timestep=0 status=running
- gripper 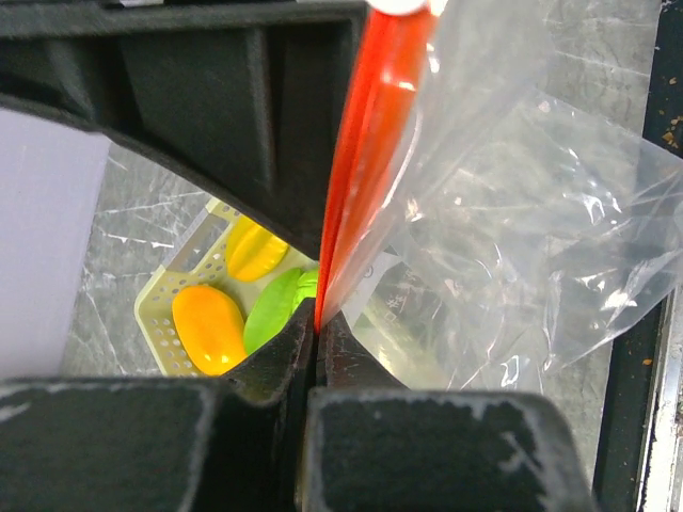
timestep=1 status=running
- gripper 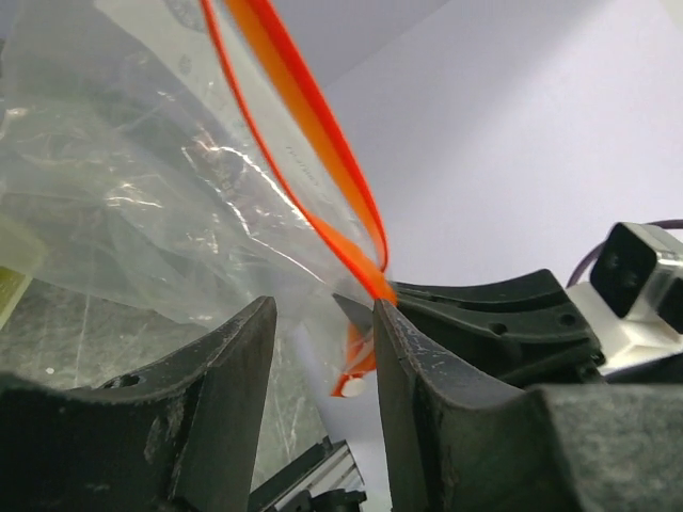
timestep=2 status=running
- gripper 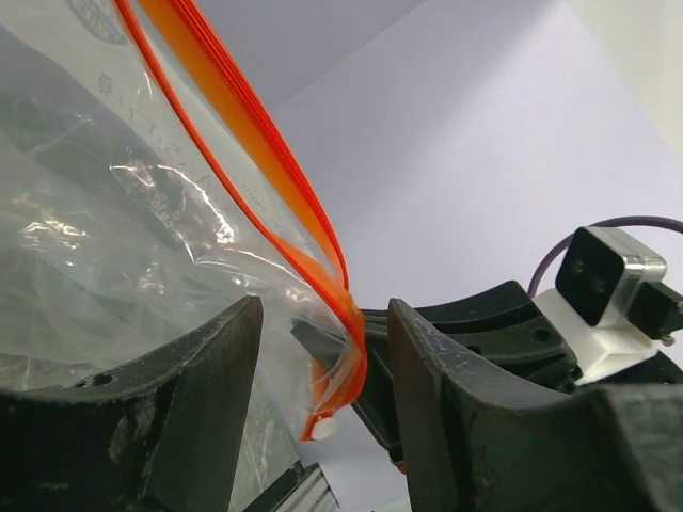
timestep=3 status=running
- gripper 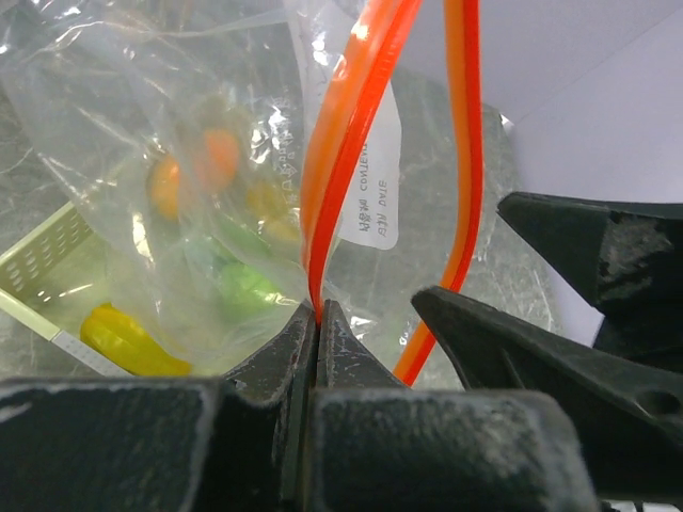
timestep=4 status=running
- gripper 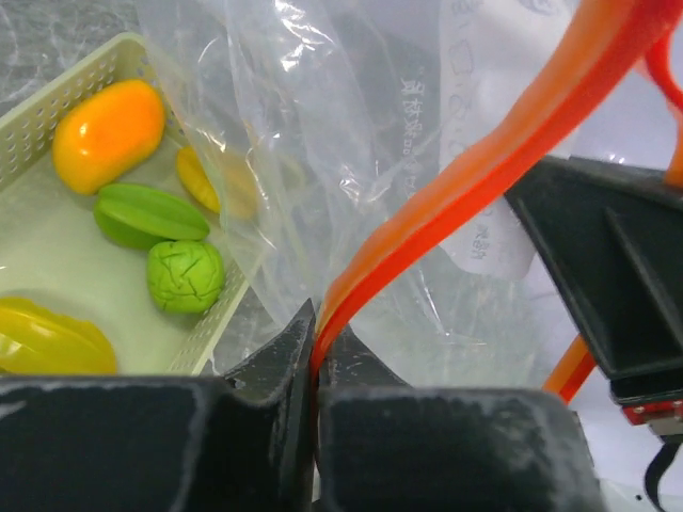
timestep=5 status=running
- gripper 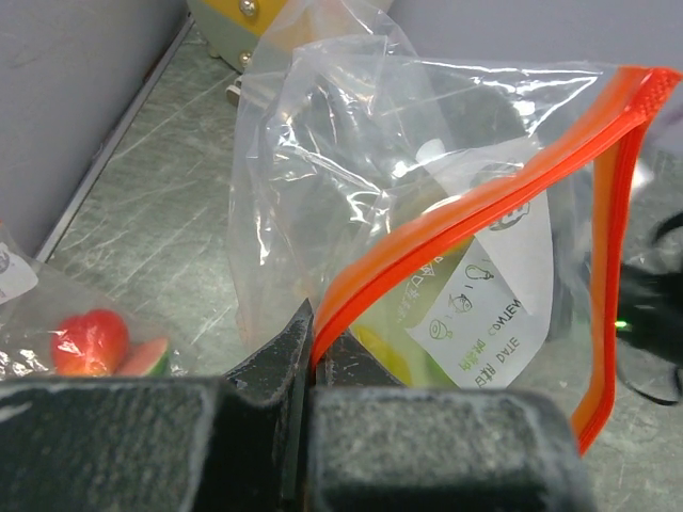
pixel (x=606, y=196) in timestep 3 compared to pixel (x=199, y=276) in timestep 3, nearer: pixel (x=199, y=276) in timestep 3
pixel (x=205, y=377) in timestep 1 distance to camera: 82 mm
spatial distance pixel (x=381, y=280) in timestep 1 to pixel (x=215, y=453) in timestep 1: 117 mm
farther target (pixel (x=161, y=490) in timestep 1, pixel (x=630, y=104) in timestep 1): pixel (x=630, y=104) in timestep 1
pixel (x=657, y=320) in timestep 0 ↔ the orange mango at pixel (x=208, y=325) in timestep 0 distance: 392 mm
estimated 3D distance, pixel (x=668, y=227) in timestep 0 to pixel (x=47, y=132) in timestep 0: 732 mm
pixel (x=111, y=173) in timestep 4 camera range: 362 mm
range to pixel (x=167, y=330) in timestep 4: 379 mm
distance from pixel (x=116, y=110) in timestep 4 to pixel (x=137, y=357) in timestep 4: 216 mm
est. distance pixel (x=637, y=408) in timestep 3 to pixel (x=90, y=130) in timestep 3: 505 mm
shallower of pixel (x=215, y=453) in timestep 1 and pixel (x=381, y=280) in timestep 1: pixel (x=215, y=453) in timestep 1
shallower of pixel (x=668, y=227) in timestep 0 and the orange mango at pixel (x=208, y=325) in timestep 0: pixel (x=668, y=227) in timestep 0
